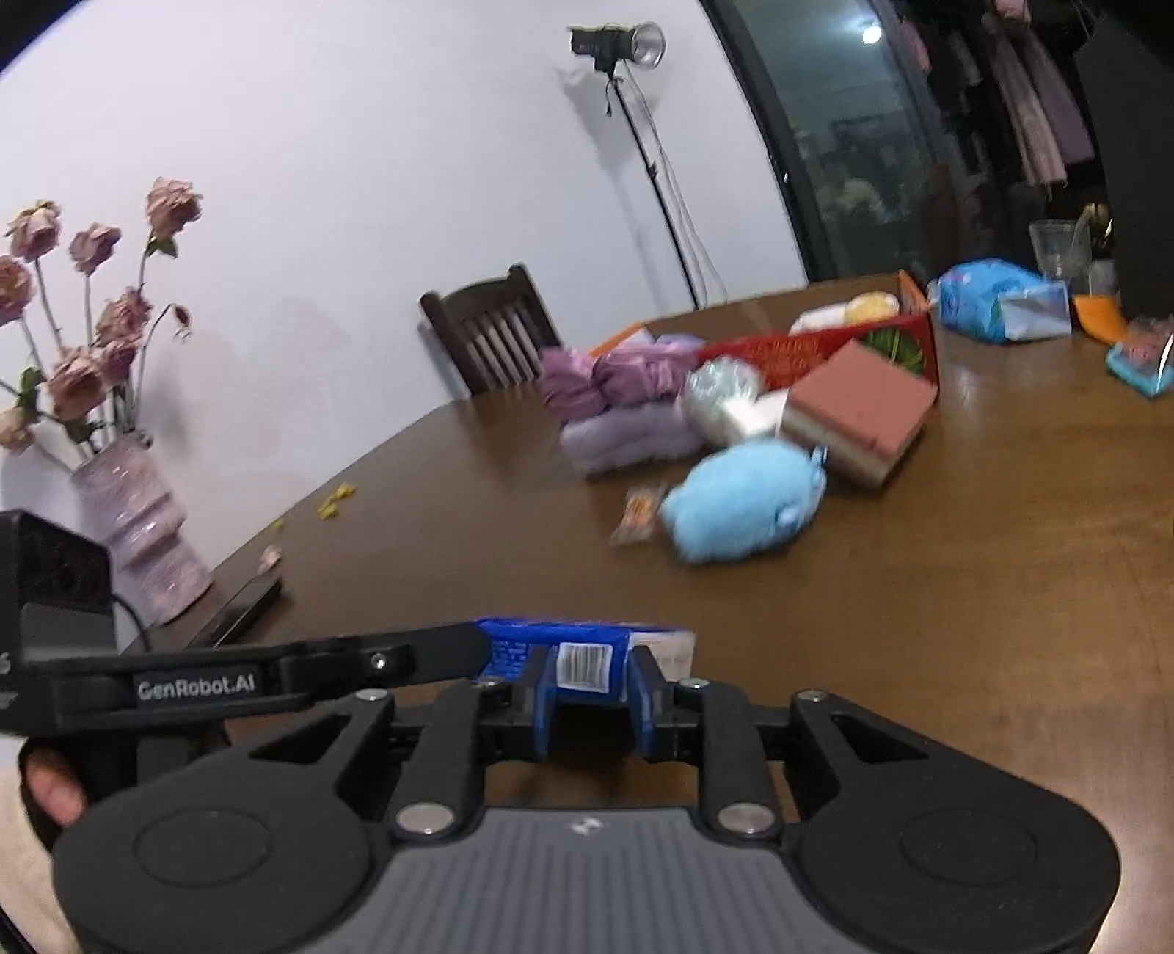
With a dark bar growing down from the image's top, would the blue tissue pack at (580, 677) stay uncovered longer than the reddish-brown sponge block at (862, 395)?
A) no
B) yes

B) yes

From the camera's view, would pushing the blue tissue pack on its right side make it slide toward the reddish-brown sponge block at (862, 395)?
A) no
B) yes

A) no

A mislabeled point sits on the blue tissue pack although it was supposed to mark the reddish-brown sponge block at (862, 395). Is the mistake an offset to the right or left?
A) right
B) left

B) left

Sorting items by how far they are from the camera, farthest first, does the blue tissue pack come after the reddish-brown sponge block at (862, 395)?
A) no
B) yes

B) yes

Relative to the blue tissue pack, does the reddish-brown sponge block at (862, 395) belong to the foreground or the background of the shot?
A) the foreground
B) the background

B) the background

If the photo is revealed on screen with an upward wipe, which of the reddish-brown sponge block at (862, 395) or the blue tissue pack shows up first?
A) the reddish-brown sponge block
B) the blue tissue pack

B) the blue tissue pack

